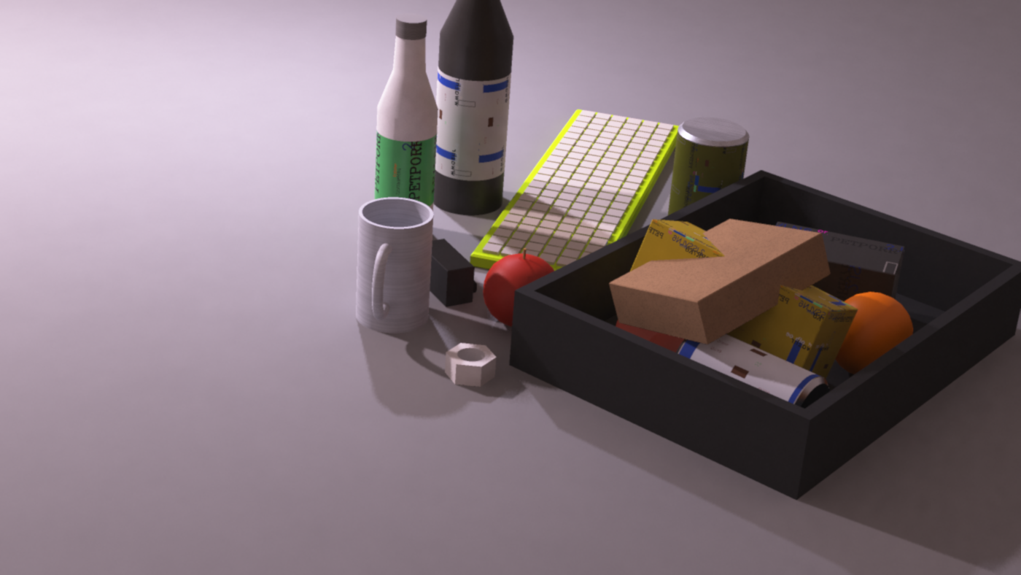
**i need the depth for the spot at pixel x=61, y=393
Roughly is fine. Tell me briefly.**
1.5 meters, roughly.

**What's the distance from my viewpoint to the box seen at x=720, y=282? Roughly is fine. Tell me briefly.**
1.5 meters from the camera.

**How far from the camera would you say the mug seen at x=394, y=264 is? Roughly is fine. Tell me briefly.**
Maybe 1.6 meters.

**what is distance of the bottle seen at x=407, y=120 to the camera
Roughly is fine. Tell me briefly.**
Close to 1.7 meters.

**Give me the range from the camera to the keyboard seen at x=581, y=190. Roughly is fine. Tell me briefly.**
The depth is 1.9 meters.

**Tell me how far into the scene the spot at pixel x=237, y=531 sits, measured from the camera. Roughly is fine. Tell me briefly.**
1.3 meters or so.

